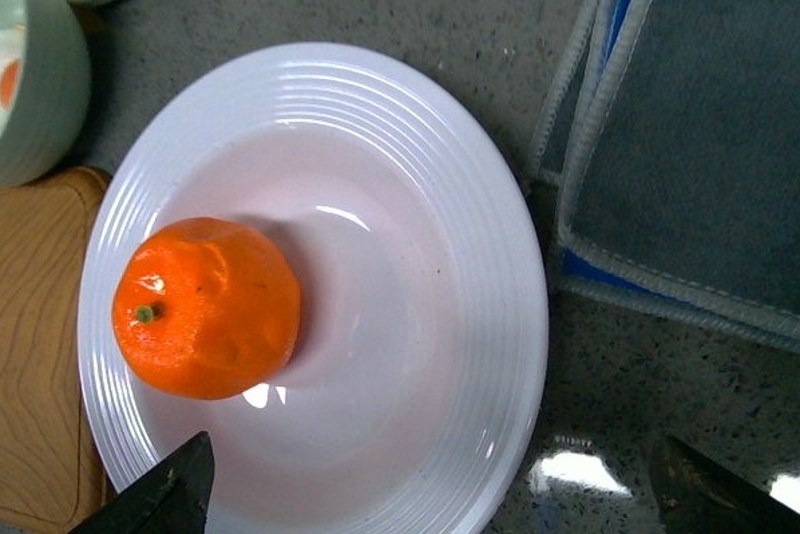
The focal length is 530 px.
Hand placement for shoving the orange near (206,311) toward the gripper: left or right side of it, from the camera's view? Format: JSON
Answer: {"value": "left"}
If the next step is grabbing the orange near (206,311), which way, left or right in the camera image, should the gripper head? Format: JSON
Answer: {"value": "left"}
